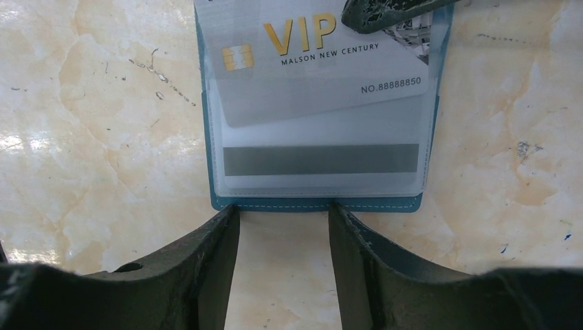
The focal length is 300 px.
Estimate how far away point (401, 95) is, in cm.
12.2
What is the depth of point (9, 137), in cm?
13.6
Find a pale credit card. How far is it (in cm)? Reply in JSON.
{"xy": [298, 67], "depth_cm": 11.7}
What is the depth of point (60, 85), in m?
0.128
